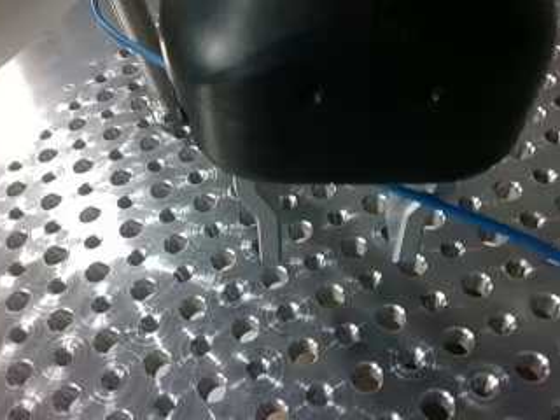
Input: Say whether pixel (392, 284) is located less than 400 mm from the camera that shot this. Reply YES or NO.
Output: YES.
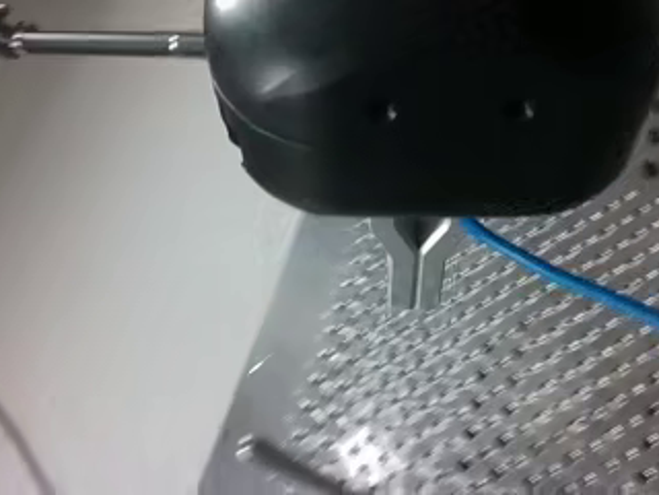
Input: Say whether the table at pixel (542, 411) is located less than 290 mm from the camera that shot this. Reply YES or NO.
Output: NO.
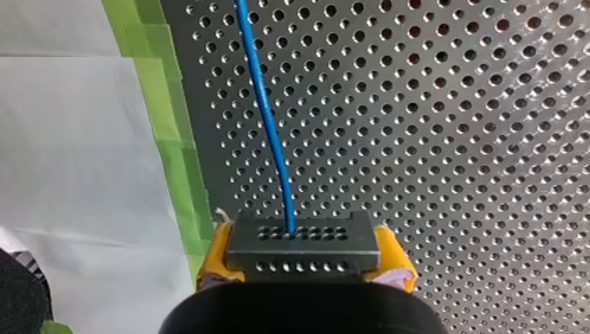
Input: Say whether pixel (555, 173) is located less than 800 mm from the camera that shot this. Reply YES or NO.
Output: YES.
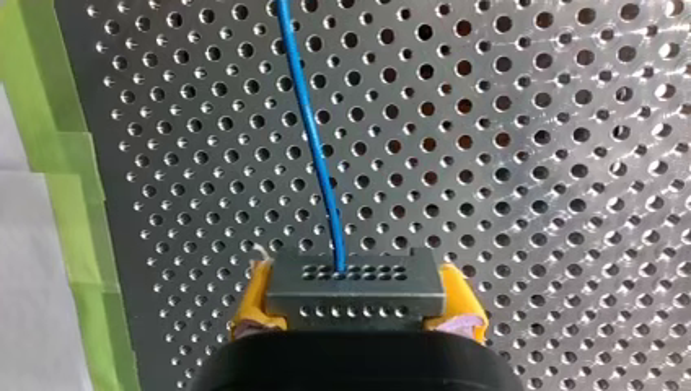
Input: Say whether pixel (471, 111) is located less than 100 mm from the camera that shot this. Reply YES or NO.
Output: NO.
